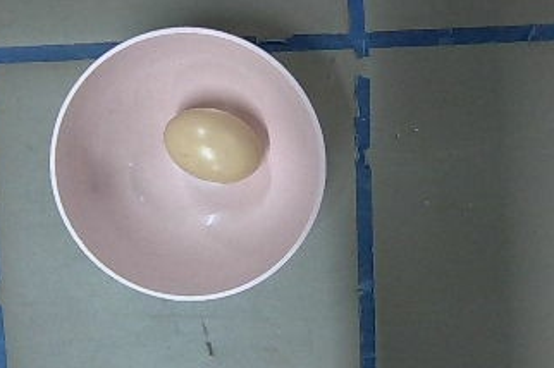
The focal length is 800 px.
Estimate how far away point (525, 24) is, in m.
0.47
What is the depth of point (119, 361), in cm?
50.9
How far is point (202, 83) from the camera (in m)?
0.47
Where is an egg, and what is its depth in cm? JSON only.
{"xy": [214, 145], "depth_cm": 45.9}
